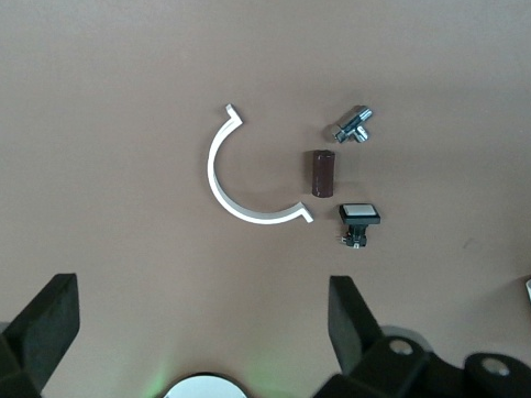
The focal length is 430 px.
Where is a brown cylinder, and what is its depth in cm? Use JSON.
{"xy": [322, 158], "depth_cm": 57.5}
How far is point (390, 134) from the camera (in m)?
0.590
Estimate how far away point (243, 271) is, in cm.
64.2
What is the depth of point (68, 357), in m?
0.681
